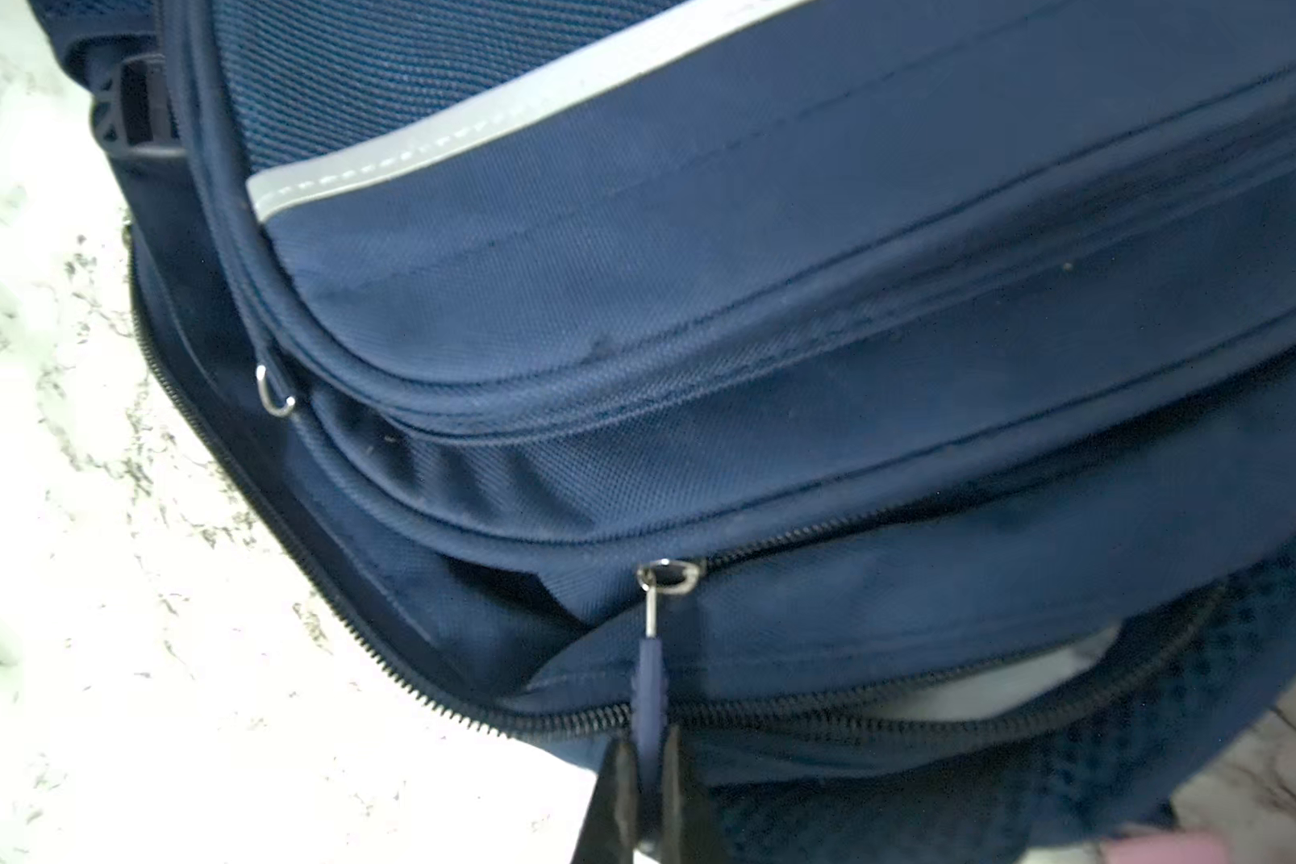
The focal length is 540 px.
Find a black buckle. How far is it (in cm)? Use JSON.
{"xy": [134, 117], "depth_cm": 13.7}
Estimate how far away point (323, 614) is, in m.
0.162
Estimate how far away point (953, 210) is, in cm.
7.2
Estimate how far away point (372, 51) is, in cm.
8.7
